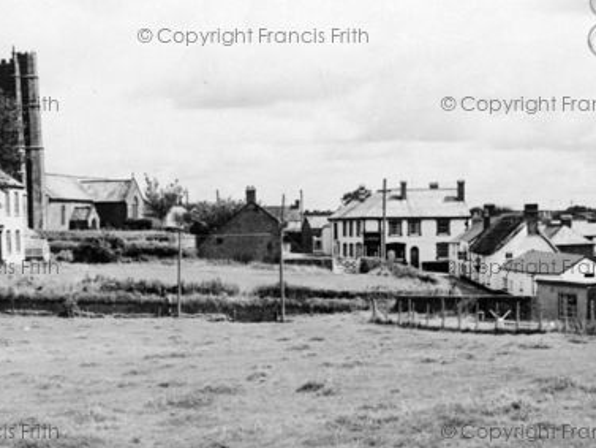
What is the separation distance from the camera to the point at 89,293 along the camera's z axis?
49.6 metres

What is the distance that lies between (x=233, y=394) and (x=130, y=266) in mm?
49324

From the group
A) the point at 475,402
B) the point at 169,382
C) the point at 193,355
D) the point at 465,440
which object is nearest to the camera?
the point at 465,440

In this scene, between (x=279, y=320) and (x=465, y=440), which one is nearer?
(x=465, y=440)

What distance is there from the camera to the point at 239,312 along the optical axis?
157ft

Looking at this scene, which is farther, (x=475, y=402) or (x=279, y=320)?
(x=279, y=320)

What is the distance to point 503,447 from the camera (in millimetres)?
15519

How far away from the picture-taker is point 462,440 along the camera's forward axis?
16.1 m

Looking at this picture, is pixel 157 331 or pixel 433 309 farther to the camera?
pixel 433 309

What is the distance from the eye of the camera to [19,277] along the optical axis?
55.6m

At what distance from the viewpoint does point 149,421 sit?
62.2 ft

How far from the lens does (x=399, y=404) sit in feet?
65.7

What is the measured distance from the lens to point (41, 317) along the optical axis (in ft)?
156

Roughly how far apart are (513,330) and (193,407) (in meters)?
21.4

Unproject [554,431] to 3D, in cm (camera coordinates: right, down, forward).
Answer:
(474, 384, 1662)

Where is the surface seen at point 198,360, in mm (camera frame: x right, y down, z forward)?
(-3363, 4593, 29790)

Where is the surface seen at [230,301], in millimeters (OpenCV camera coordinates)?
(-3701, 4220, 48195)

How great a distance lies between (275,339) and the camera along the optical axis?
122 ft

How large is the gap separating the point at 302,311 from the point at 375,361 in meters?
20.4

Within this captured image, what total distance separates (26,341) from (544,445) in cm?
2693

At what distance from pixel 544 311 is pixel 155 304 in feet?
69.0

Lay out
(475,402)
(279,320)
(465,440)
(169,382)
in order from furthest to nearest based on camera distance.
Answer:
(279,320) > (169,382) > (475,402) > (465,440)

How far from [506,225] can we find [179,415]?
185ft
